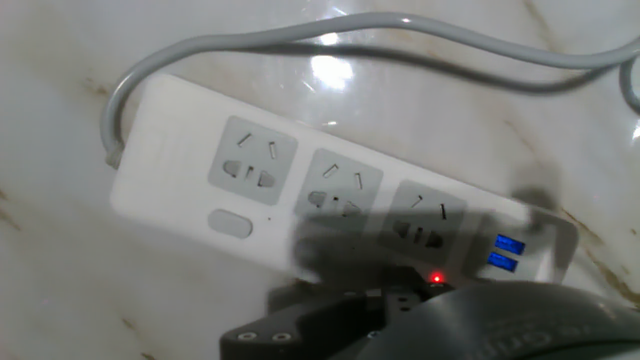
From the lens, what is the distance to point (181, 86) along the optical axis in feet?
0.671

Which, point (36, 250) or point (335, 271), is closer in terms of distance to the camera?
point (335, 271)

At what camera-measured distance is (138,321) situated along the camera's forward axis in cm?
24.7

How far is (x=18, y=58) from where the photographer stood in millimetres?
232

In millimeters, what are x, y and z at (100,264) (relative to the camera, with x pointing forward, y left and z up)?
(243, 121, -44)

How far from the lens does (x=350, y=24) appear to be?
0.201 m

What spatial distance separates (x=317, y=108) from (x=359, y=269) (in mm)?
85

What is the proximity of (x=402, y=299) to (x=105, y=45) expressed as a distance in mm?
199

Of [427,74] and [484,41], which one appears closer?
[484,41]

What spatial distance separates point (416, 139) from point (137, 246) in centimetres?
15.9

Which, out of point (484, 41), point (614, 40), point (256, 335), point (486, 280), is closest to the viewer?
point (256, 335)

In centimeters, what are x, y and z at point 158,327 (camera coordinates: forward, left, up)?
(24.7, 9.1, -7.9)

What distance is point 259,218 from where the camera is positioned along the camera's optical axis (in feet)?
0.690

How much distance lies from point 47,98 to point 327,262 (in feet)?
0.547

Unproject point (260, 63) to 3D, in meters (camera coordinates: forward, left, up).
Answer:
(0.233, 0.034, 0.061)

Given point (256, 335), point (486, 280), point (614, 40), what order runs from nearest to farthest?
point (256, 335) < point (486, 280) < point (614, 40)

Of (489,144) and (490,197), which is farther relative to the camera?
(489,144)

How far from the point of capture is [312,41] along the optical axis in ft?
0.761

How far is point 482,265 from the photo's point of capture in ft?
0.701

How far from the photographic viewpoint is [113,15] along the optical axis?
23.0cm

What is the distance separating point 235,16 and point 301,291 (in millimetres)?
148

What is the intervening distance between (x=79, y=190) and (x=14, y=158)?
0.037 meters

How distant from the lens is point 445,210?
211 millimetres
